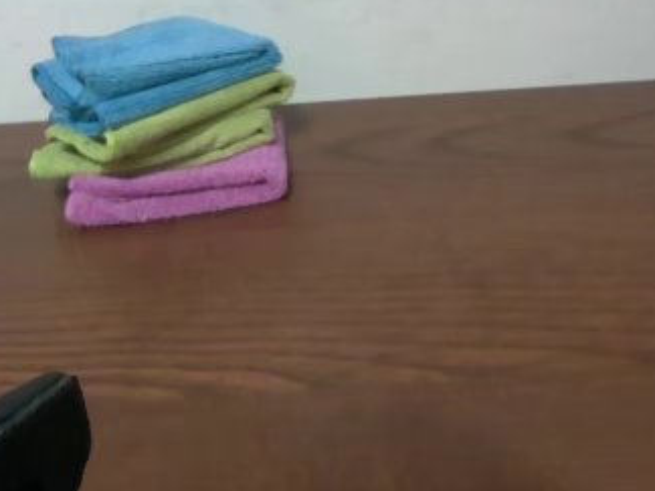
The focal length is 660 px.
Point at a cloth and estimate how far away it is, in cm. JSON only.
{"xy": [120, 75], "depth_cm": 42.9}
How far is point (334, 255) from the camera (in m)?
0.42
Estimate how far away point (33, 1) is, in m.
0.63
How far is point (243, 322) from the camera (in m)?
0.37
